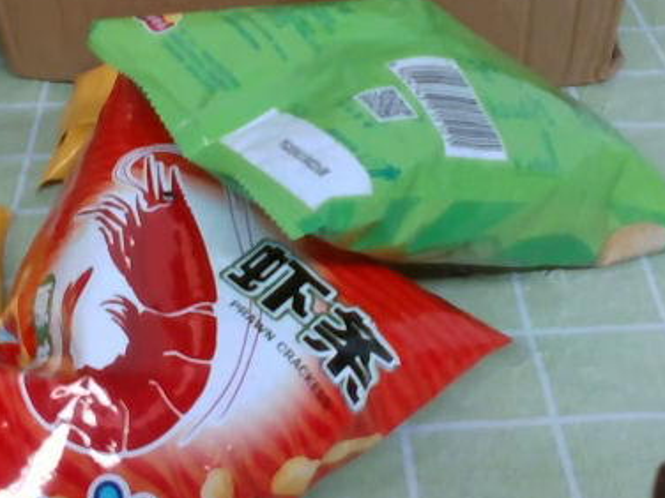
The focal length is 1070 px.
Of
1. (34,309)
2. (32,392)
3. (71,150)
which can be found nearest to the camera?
(32,392)

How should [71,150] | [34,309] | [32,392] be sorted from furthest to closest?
[71,150] → [34,309] → [32,392]

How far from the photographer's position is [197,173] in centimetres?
32.1

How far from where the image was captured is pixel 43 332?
0.299 meters

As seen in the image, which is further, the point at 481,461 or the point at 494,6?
the point at 494,6

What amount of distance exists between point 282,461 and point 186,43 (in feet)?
0.452

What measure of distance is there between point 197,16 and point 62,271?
0.098 metres

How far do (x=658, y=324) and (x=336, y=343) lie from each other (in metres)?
0.136

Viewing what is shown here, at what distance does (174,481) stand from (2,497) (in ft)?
0.131

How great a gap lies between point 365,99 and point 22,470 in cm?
13.5

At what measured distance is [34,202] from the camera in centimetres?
42.7

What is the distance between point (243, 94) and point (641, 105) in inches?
8.84

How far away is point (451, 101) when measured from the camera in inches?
12.47

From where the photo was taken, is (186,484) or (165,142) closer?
(186,484)

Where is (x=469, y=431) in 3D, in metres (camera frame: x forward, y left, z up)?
(0.339, -0.043, -0.058)

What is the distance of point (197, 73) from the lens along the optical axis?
0.326 m

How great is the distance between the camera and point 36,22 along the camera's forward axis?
0.471 meters

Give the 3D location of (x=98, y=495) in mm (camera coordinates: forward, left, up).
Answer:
(252, 55, -58)

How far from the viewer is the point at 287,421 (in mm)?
276

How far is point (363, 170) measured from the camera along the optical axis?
0.277 metres

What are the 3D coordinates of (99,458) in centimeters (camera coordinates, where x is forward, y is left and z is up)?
(25.4, 5.5, -5.0)

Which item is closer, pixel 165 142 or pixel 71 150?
pixel 165 142

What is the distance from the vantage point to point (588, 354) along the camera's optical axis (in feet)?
1.193
